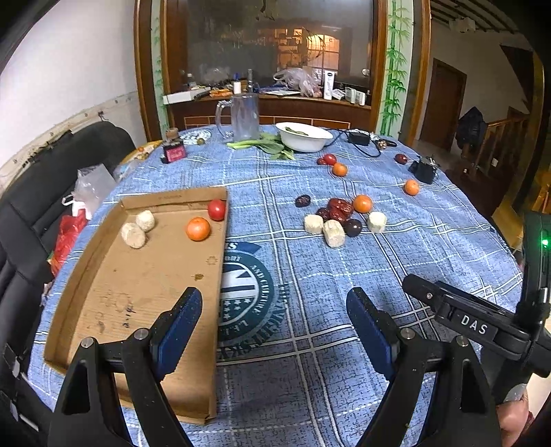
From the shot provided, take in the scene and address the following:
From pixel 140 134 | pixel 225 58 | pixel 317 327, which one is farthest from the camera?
pixel 140 134

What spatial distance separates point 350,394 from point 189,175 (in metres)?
0.439

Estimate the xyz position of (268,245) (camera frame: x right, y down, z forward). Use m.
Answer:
(-0.009, 0.018, 0.276)

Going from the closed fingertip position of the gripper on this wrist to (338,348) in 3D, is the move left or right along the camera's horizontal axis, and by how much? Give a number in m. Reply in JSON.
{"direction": "right", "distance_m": 0.062}

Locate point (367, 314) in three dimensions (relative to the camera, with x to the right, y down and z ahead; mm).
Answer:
(43, 38, 85)

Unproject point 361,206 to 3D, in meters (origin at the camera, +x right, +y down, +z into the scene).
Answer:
(0.143, -0.042, 0.327)

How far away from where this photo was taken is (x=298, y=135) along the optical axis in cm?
45.9

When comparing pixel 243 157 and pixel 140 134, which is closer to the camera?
pixel 243 157

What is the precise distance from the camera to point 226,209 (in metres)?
0.273

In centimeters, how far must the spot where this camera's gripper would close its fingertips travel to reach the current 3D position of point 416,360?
9.4

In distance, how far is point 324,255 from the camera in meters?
0.263

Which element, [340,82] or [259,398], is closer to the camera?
[259,398]

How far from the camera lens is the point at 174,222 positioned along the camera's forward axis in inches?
12.01

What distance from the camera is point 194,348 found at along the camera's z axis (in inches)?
6.67

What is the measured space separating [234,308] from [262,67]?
126.8 cm

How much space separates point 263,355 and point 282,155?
17.15 inches

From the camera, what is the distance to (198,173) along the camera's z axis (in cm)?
40.3

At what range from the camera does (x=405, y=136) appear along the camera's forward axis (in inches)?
38.11

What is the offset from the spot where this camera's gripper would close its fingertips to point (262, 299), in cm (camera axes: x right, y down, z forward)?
(-1.3, 3.8, 8.9)

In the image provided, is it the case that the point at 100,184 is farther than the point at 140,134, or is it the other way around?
the point at 140,134

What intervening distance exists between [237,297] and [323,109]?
3.336 feet

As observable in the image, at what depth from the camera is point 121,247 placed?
0.852 ft

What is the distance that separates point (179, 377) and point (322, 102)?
1126 mm

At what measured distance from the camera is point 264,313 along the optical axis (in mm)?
205

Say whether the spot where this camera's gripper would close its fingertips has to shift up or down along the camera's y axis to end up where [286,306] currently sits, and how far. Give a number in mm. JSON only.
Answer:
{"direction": "down", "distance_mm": 43}

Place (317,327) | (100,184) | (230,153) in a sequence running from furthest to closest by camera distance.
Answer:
(100,184), (230,153), (317,327)

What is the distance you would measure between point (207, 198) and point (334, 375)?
11.60 inches
